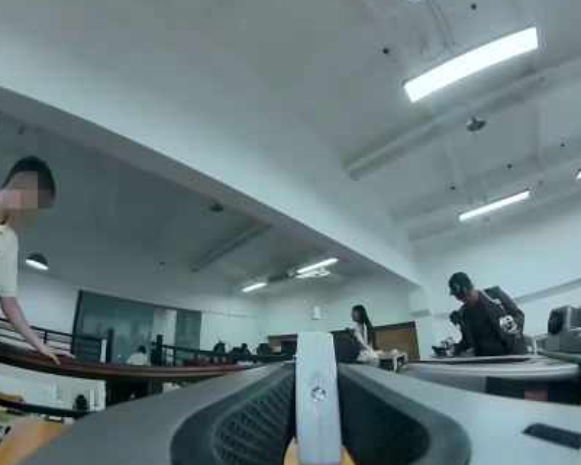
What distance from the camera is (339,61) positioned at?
2.248 meters

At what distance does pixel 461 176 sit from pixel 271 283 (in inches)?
213.00

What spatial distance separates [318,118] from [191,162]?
2089 millimetres

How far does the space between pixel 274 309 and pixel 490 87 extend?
299.63 inches

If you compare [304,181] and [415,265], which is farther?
[415,265]

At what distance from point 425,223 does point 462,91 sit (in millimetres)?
2997

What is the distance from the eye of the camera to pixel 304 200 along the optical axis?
7.704 ft

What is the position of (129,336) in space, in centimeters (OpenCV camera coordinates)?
(-480.6, 289.1, 533.3)

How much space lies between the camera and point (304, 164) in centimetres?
263.8

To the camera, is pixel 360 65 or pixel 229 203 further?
pixel 360 65

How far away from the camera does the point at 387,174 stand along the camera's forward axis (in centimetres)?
360.9

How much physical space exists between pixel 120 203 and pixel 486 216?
7.644m

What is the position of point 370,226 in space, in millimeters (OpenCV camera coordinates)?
(1288, -111, 3433)

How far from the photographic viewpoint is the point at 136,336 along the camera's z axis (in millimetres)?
5481

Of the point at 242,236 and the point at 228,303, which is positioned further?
the point at 228,303

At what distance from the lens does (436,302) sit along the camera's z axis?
171.64 inches

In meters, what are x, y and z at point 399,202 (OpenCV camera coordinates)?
(2.212, -0.669, 4.205)

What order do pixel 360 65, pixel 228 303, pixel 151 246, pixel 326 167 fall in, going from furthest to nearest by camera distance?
pixel 228 303, pixel 151 246, pixel 326 167, pixel 360 65

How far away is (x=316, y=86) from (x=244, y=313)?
255.67 inches

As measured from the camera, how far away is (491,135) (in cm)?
262.7

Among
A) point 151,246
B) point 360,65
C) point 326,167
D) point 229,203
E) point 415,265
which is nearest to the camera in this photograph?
point 229,203

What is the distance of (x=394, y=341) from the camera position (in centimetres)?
488.3

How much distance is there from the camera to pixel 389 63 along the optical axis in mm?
2179
